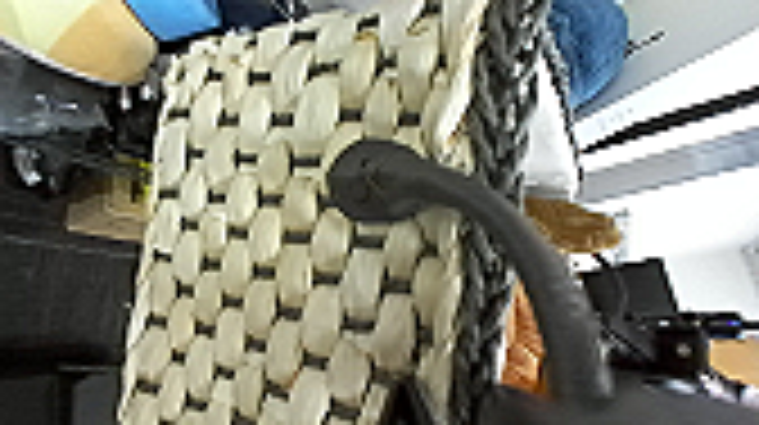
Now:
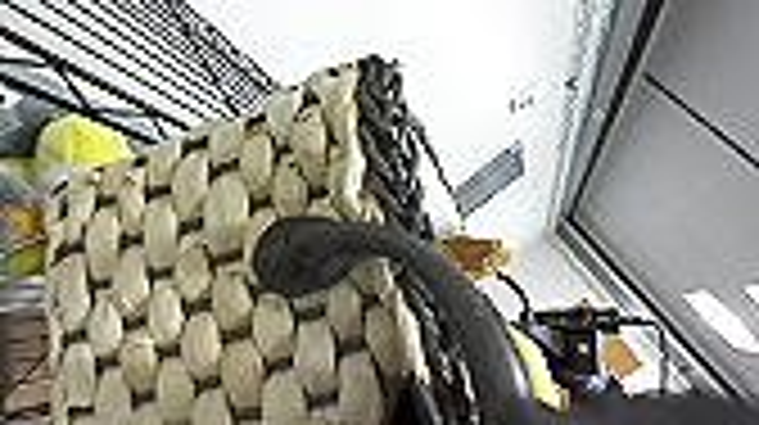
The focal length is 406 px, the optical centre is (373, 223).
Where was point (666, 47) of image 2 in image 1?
out of view
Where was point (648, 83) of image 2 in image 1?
out of view
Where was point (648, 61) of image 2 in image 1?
out of view
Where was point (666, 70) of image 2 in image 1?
out of view
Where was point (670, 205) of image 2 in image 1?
out of view
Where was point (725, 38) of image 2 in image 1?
out of view
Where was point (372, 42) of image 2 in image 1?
out of view
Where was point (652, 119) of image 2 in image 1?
out of view
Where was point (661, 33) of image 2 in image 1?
out of view
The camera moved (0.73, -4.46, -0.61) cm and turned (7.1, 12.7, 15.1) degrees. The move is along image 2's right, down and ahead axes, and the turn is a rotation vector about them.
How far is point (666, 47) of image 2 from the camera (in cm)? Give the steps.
Same point in image 1: out of view, so can't triangulate
Depth ≈ 142.3 cm
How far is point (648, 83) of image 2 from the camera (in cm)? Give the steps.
Same point in image 1: out of view, so can't triangulate
Depth ≈ 160.2 cm
